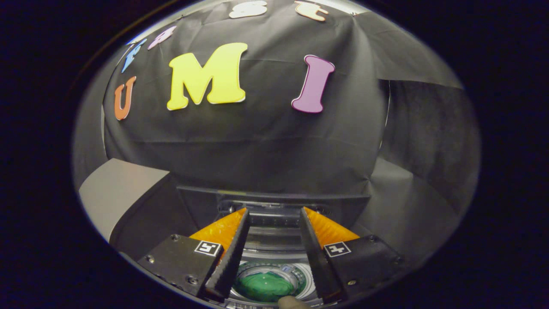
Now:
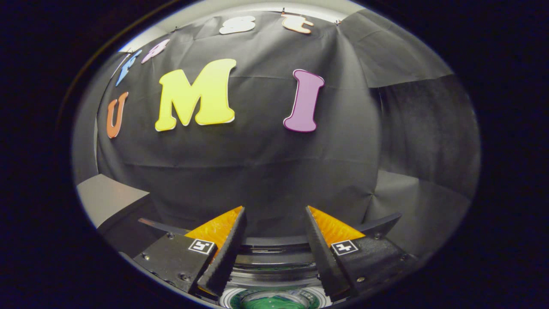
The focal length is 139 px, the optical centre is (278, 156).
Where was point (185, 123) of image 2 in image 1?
[197, 102]
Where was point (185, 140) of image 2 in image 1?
[196, 117]
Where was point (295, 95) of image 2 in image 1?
[304, 78]
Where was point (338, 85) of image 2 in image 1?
[348, 72]
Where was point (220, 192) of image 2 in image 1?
[229, 165]
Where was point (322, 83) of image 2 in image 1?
[333, 69]
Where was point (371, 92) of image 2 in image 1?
[380, 83]
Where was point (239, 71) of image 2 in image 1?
[250, 55]
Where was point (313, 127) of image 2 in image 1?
[319, 109]
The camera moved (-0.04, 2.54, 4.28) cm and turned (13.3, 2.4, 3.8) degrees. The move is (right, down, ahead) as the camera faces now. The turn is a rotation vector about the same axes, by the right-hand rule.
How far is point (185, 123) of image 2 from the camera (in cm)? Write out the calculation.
In image 1: (197, 102)
Lens distortion: too large to triangulate
Depth ≈ 40.7 cm
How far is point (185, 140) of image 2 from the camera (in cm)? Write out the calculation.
In image 1: (196, 117)
Lens distortion: too large to triangulate
Depth ≈ 42.2 cm
